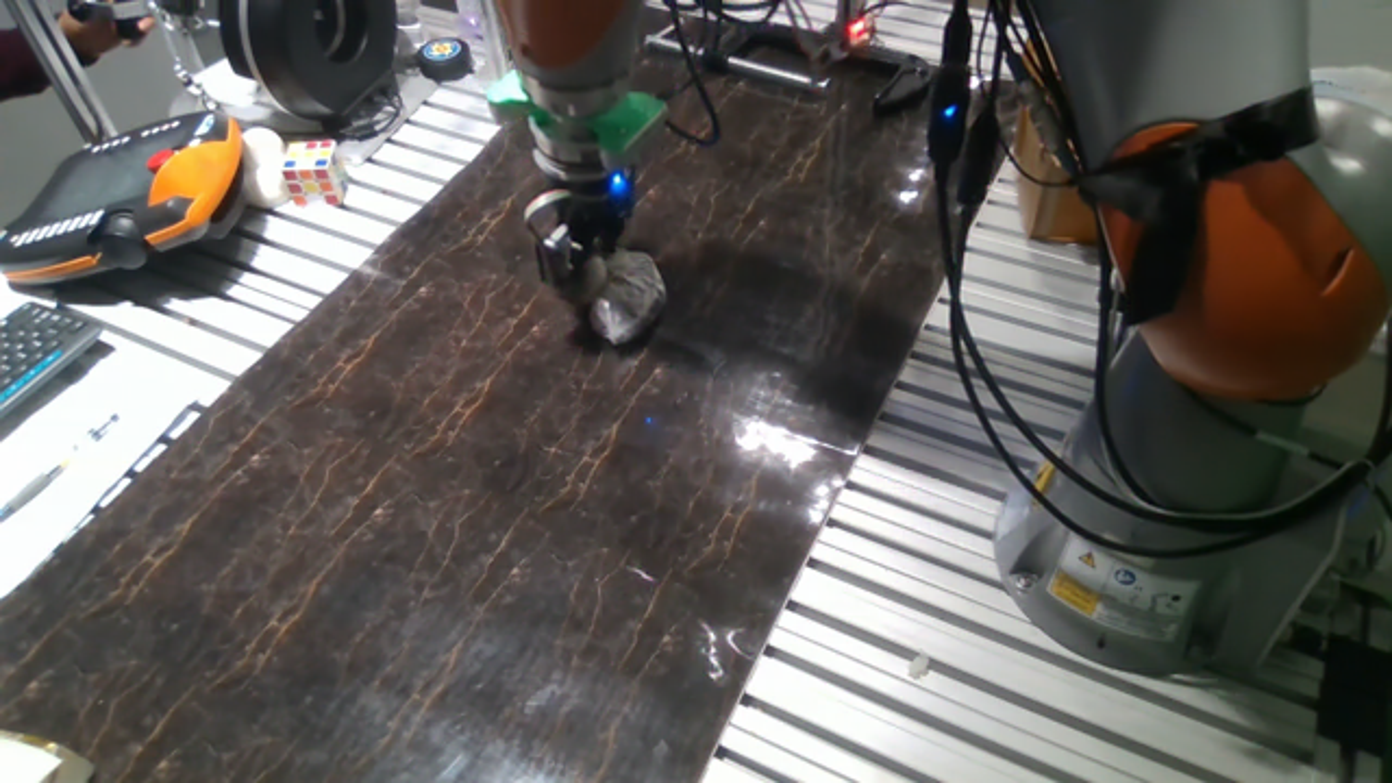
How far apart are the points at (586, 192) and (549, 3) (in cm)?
20.7
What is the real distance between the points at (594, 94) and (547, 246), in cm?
16.8
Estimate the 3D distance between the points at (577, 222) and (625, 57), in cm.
18.2
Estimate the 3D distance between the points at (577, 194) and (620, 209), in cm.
12.9
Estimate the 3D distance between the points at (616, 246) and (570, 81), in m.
0.27
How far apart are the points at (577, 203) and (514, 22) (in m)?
0.19
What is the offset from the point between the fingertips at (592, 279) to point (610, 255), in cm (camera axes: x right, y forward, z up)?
1.7, 1.6, 2.7
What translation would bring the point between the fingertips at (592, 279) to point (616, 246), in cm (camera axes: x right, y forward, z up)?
2.5, -0.1, 3.4
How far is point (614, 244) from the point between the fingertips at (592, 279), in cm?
4.3
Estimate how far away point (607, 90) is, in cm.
82.4
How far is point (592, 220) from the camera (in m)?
0.96
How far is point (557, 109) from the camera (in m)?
0.83
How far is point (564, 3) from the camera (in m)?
0.73
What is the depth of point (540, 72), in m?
0.80
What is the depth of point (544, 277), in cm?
97.5
